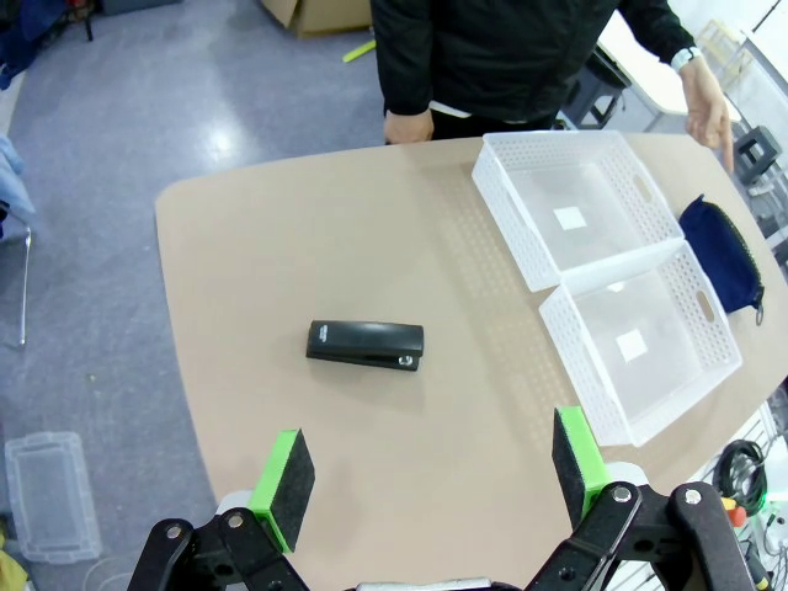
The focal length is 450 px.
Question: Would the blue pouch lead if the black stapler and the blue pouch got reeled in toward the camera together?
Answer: No

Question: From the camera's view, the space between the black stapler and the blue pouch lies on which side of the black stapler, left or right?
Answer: Right

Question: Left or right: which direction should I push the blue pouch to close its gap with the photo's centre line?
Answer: Left

